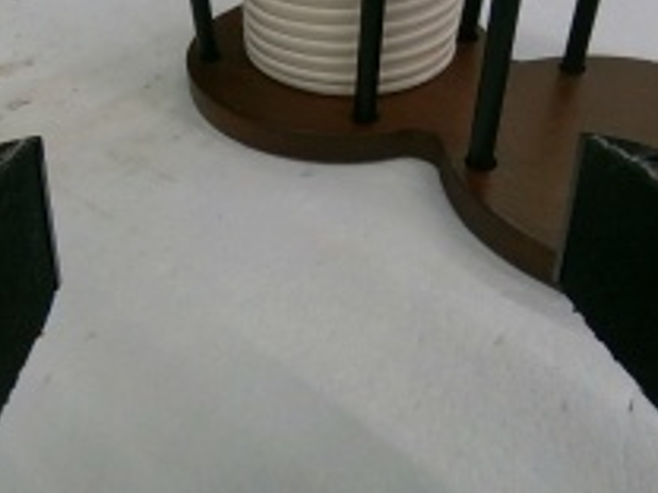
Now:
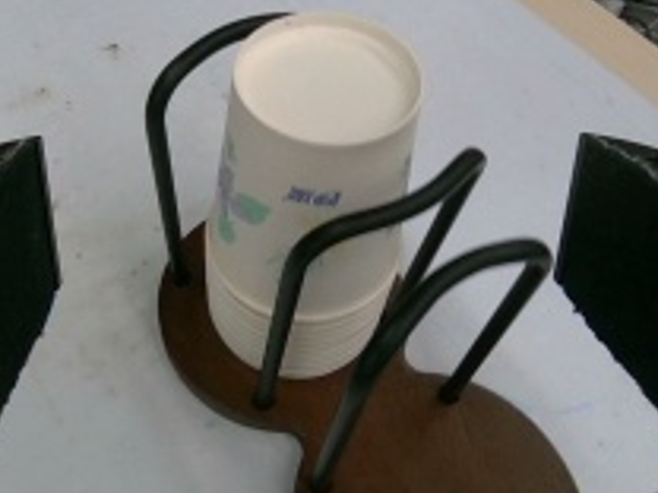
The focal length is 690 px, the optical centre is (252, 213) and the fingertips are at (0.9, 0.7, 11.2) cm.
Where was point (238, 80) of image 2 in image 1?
out of view
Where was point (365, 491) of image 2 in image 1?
[542, 157]
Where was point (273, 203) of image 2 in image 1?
out of view
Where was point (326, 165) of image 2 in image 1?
out of view
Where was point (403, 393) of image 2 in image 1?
[522, 79]
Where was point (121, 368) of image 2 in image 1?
[169, 155]
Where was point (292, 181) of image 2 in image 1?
out of view
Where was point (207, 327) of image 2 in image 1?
[265, 83]
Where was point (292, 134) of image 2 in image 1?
out of view
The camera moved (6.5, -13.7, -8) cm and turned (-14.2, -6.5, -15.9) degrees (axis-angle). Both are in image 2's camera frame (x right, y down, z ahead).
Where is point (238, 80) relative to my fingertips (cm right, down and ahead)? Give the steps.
Same point in image 1: out of view, so can't triangulate
Depth ≈ 19.3 cm
Right of the camera = (x - centre x) * depth / focal length = (238 - 252) * 19.3 / 690 = -0.4 cm
Down from the camera = (y - centre y) * depth / focal length = (80 - 213) * 19.3 / 690 = -3.7 cm
From the fingertips = (right, down, depth) - fingertips = (-0.4, -3.7, 19.3) - (0.9, 0.7, 11.2) = (-1.3, -4.4, 8.1) cm
Between the fingers? no
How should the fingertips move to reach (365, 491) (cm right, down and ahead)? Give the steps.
Same point in image 1: (542, 157)
Lens distortion: small
Without the rotation = (542, 157) rotated by (14.2, 6.5, 15.9) degrees = (682, 75)
Parallax in y = 75 - 491 = -416 px
Pixels from centre = 75 - 213 = -138 px
Depth = (focal length * move down - pixels from centre * move ahead) / parallax = (690 * (-13.7) - (-138) * (-8)) / (-416) = (-9453 - 1104) / (-416) = -10557 / (-416) = 25.4 cm
Right of the camera = (x - centre x) * depth / focal length = (365 - 252) * 25.4 / 690 = 4.2 cm
Down from the camera = (y - centre y) * depth / focal length = (491 - 213) * 25.4 / 690 = 10.2 cm
From the fingertips = (right, down, depth) - fingertips = (4.2, 10.2, 25.4) - (0.9, 0.7, 11.2) = (3.3, 9.5, 14.2) cm
Between the fingers? no
